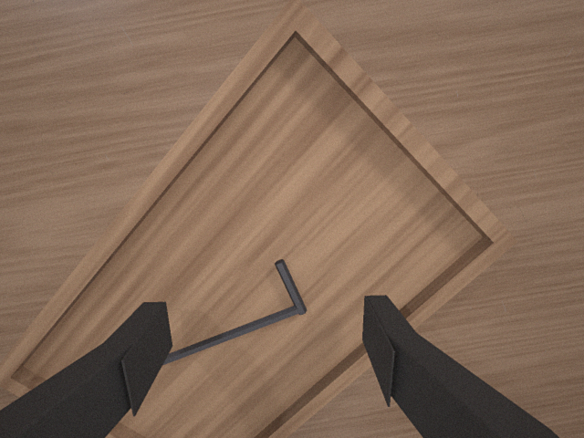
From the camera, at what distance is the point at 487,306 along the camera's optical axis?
0.502 ft

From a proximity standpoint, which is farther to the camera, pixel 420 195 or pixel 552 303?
pixel 552 303

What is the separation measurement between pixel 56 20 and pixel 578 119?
0.719ft

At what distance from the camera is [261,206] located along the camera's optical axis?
0.430 ft

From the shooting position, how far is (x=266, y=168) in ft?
0.415

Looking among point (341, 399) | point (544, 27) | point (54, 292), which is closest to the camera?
point (544, 27)

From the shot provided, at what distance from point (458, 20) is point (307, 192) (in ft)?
0.297

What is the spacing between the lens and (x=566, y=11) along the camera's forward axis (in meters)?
0.116

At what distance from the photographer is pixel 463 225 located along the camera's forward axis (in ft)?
0.449

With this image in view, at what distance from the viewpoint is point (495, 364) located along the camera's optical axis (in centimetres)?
16.4

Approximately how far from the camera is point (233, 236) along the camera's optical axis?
0.135 m

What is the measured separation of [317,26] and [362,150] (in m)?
0.050

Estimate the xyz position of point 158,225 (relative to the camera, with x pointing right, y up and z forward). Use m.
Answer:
(-0.061, -0.003, 0.132)

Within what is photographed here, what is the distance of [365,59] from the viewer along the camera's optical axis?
0.119 m

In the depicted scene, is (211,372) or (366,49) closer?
(366,49)

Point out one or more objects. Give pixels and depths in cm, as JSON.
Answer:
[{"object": "tray", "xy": [251, 207], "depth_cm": 13.1}, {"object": "hex key", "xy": [253, 325], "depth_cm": 14.3}]

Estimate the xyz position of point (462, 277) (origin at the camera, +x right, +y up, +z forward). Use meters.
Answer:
(0.079, -0.027, 0.136)

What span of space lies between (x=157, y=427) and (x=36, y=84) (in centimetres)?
18.0
